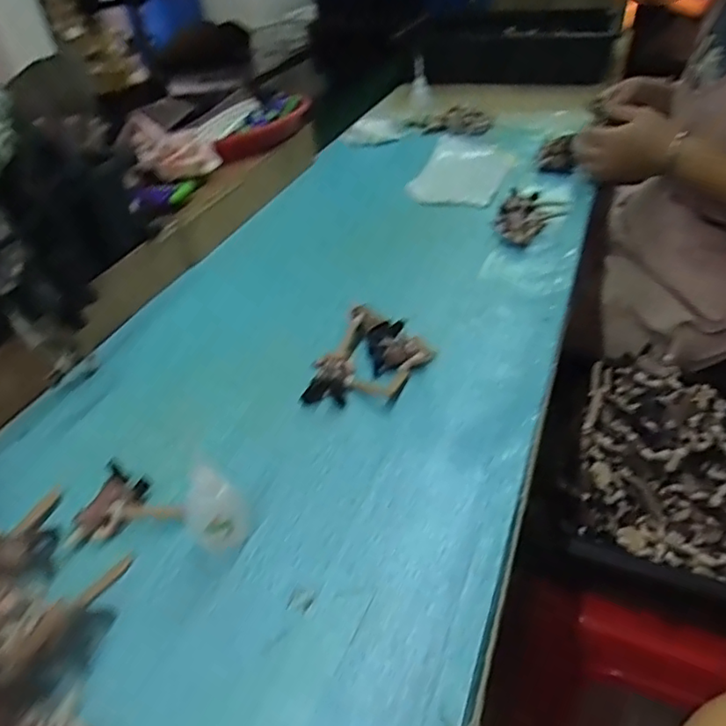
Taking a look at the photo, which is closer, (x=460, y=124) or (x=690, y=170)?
(x=690, y=170)

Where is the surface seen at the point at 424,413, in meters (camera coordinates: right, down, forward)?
(0.049, 0.041, 0.478)

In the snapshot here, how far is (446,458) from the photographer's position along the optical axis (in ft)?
1.45

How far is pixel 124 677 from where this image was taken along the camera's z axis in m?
0.32

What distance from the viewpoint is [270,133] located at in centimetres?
80.6

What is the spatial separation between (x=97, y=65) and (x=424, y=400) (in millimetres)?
1345

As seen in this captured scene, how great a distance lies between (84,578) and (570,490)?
1.539 feet

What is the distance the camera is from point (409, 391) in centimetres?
49.7

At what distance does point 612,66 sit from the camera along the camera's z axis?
4.368 feet

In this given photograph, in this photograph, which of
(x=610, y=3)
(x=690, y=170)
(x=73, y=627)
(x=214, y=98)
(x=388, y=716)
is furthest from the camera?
(x=610, y=3)

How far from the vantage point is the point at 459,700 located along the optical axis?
0.30 meters

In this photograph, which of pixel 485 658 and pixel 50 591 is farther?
pixel 50 591

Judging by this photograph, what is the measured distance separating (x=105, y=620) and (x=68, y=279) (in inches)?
10.76

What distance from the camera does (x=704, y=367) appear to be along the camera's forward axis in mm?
841

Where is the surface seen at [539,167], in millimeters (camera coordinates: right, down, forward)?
(256, -284, 861)

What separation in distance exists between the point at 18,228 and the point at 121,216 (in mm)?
148

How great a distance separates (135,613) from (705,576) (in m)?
0.50

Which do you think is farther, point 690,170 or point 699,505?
point 690,170

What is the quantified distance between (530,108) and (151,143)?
87.5 centimetres

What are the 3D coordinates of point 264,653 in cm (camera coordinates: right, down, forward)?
(-5.5, 16.2, 33.0)

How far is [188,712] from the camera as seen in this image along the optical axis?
1.004 feet

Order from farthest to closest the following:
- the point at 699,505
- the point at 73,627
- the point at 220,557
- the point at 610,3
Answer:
the point at 610,3
the point at 699,505
the point at 220,557
the point at 73,627

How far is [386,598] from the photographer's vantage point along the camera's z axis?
0.35 metres
